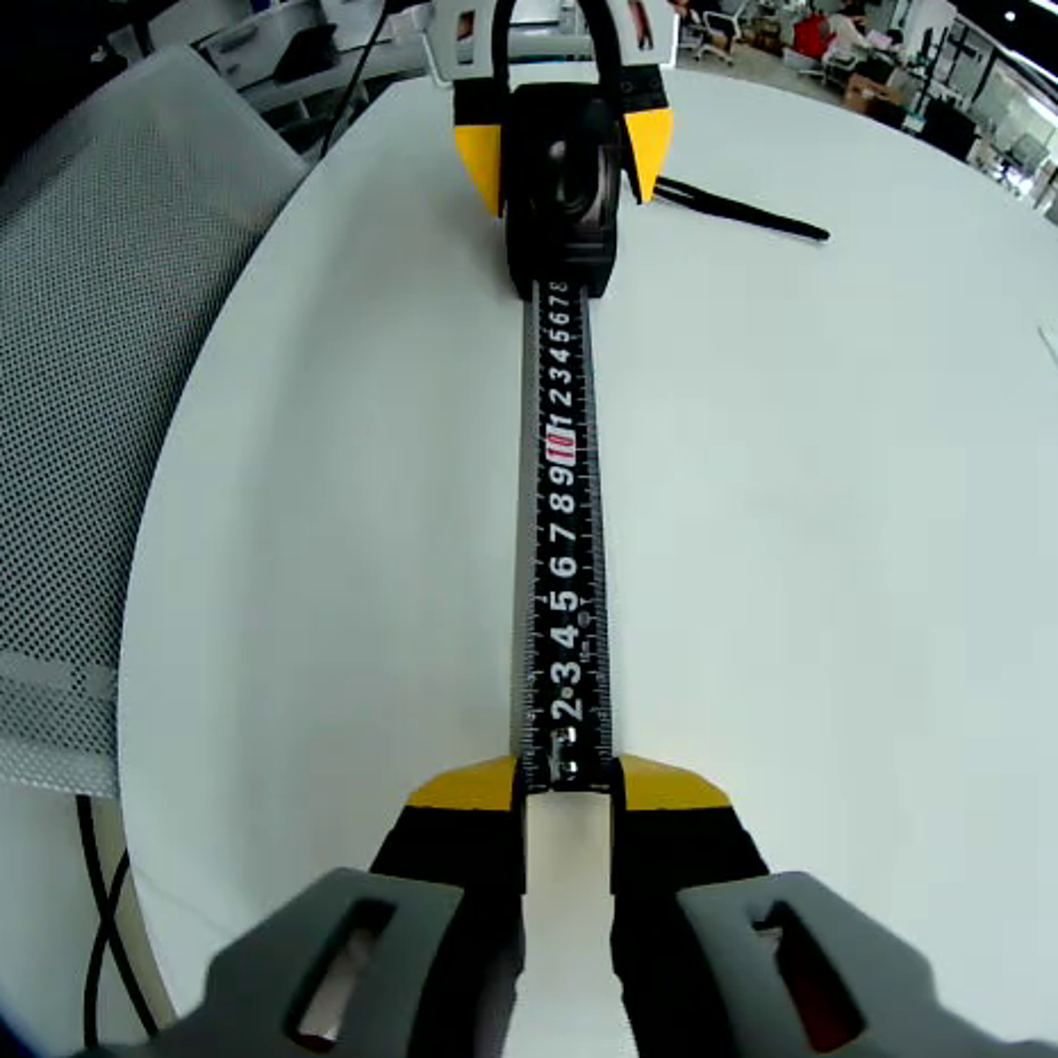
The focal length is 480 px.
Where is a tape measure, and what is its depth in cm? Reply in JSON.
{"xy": [567, 736], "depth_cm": 11.7}
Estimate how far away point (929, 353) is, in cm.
18.6
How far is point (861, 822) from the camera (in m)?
0.115
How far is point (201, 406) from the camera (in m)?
0.167
